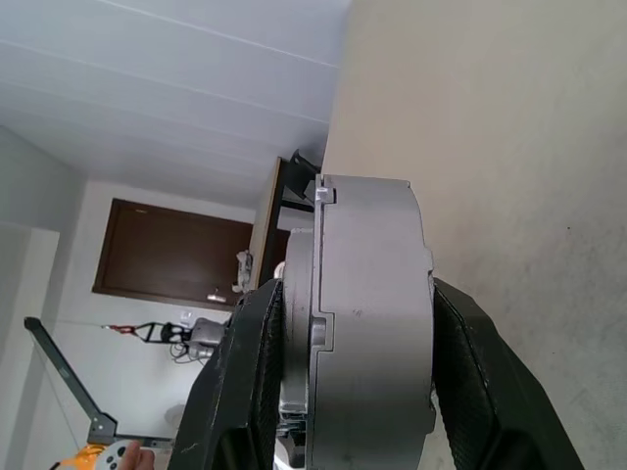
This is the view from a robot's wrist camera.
The distance between the lens and the thinner disc @ (x=299, y=295) is 87 millimetres.
By my estimate, the spot at pixel (x=320, y=179) is 100 millimetres from the camera.
In this image, the depth of the spot at pixel (x=394, y=403) is roughly 76 millimetres.
A string stretched from the spot at pixel (x=352, y=269) to the thinner disc @ (x=299, y=295) would measure 14 millimetres.
